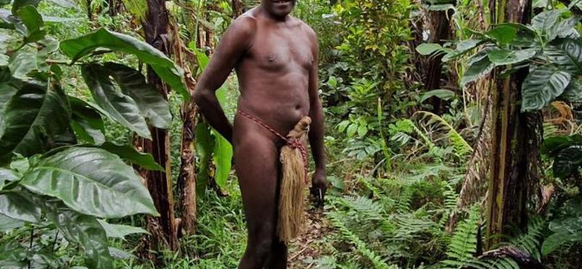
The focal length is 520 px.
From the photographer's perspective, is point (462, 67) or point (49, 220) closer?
point (49, 220)

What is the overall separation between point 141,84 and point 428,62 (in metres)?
4.51

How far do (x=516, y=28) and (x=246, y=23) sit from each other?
1.11 meters

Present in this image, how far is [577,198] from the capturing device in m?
2.30

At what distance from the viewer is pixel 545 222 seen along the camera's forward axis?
237cm

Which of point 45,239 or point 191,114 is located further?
point 191,114

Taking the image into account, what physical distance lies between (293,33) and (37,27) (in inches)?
64.2

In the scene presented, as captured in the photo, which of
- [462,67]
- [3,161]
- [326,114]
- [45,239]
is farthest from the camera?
[326,114]

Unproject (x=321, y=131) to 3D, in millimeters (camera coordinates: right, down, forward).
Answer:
(157, -22, 2710)

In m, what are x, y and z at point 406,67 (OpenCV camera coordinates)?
(1.10, -0.65, 4.96)

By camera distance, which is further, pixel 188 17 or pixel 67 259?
pixel 188 17

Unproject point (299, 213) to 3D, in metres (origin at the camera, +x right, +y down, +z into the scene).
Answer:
(0.04, 0.36, 2.46)

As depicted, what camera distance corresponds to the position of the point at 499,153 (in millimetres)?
2243

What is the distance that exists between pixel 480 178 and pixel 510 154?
54cm

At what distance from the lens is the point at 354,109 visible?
4893 millimetres

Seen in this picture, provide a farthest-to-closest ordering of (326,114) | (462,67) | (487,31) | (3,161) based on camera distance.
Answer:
(326,114) > (462,67) > (487,31) > (3,161)

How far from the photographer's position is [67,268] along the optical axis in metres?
1.39

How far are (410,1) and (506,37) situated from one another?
128 inches

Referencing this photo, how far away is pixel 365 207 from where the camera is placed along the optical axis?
10.4 feet

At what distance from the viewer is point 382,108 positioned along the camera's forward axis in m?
4.92

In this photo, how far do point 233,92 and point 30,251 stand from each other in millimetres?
4218

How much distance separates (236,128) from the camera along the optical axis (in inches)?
94.3

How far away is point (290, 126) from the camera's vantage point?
95.8 inches
